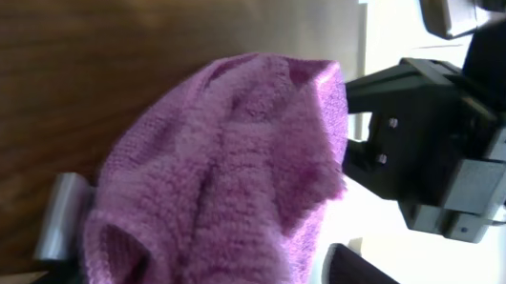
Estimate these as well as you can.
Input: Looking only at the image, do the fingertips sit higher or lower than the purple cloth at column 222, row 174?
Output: lower
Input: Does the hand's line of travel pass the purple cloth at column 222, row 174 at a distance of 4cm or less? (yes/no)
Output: yes
